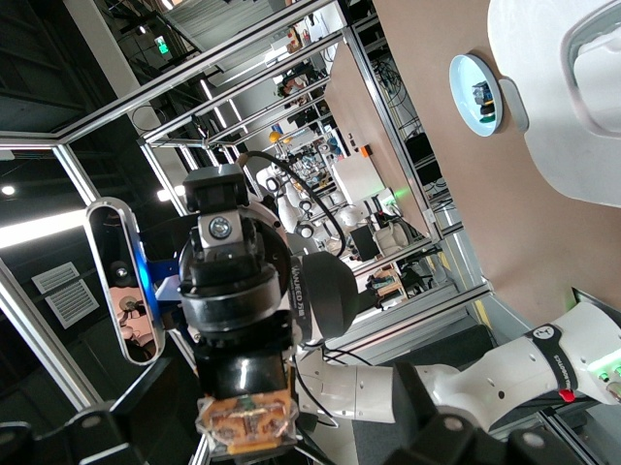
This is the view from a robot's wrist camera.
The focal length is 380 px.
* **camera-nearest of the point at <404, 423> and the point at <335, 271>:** the point at <404, 423>
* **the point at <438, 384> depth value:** 29.9 inches
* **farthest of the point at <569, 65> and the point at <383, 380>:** the point at <383, 380>
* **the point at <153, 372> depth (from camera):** 5.3 inches
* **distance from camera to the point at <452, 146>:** 44.7 inches
